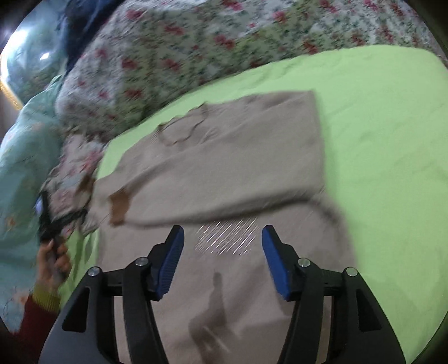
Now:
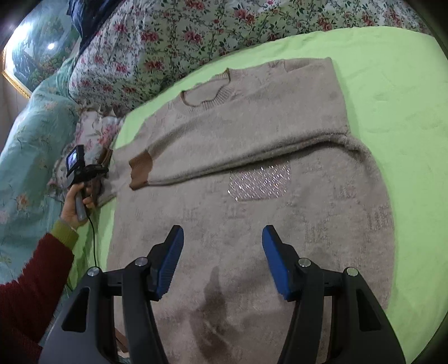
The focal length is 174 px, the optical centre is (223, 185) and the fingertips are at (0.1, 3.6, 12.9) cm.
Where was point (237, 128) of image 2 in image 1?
[209, 175]
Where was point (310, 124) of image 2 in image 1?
[283, 177]
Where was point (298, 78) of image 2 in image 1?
[276, 117]
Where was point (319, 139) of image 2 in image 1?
[291, 196]
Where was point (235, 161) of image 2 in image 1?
[203, 214]
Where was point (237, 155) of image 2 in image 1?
[206, 208]
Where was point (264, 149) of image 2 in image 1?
[232, 203]
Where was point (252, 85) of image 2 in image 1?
[227, 124]
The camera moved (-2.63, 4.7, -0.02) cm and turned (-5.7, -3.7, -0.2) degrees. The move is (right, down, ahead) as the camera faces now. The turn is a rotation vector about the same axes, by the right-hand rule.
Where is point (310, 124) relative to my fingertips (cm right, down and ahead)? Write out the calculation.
In image 1: (283, 177)
Lens distortion: too large to triangulate
Estimated depth ≈ 17.8 cm
Right of the camera ≈ 10.3 cm
Down from the camera ≈ -7.2 cm
Offset = (right, down, depth) - fingertips = (10.3, -7.2, 17.8) - (0.1, 3.6, 12.9) = (10.2, -10.8, 4.9) cm
Is that point where the fingertips would close? no
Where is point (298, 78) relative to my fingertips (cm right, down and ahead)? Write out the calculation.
In image 1: (276, 117)
Lens distortion: too large to triangulate
Estimated depth ≈ 21.5 cm
Right of the camera ≈ 11.8 cm
Down from the camera ≈ -16.7 cm
Offset = (right, down, depth) - fingertips = (11.8, -16.7, 21.5) - (0.1, 3.6, 12.9) = (11.7, -20.3, 8.6) cm
Is that point where the fingertips would close? no
